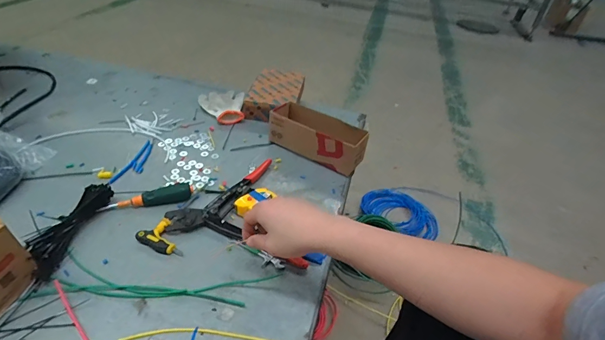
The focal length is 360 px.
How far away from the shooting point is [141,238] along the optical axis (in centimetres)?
61.0

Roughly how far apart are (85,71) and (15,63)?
26.1cm

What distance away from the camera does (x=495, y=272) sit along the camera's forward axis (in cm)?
38.2

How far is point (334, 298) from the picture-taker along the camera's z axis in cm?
106.9

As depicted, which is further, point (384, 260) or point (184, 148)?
point (184, 148)

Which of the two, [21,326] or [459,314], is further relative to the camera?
[21,326]

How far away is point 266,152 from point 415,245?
507mm

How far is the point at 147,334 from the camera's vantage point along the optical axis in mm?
492

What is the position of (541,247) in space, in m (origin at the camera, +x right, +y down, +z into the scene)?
(0.911, 0.297, 1.356)

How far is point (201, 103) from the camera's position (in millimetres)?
1014

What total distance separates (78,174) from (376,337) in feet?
2.776

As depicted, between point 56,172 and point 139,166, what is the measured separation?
0.166 metres

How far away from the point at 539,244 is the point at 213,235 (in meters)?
1.305

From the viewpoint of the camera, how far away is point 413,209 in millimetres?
1444

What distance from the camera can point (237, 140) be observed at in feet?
2.950

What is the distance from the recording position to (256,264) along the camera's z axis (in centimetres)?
60.1

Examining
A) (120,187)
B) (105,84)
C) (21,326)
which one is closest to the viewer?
(21,326)

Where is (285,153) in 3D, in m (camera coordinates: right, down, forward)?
(-0.041, -0.040, 0.864)

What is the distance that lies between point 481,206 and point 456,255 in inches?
49.94

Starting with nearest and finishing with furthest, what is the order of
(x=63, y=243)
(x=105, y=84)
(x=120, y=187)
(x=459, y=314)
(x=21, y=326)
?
(x=459, y=314) < (x=21, y=326) < (x=63, y=243) < (x=120, y=187) < (x=105, y=84)

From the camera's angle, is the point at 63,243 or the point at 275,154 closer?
the point at 63,243

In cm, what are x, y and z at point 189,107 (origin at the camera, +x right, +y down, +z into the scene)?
(-31.8, -17.6, 100.1)

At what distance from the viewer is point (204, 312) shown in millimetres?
527
